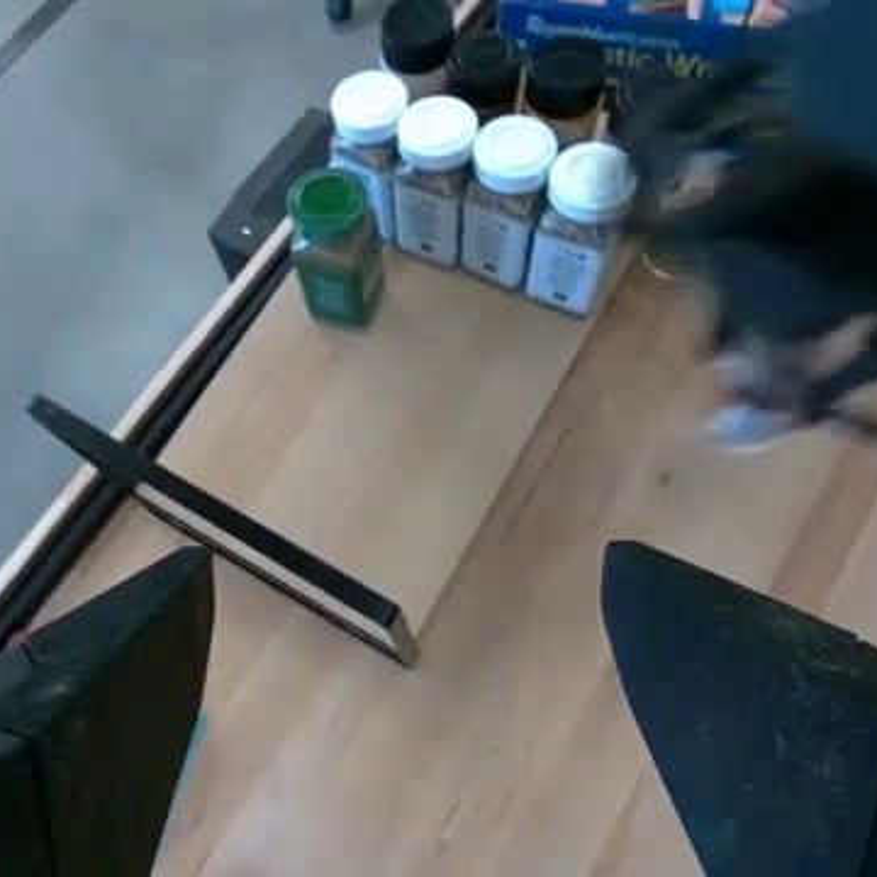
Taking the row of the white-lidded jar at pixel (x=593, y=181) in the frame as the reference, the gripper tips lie below it.
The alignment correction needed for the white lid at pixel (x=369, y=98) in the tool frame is 1 centimeter to the right and 9 centimeters up.
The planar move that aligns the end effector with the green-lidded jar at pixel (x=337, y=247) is 1 centimeter to the left and 1 centimeter up.
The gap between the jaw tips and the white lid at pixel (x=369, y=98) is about 41 centimeters.
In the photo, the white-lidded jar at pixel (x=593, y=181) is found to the right of the gripper.
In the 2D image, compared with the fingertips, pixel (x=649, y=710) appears lower.
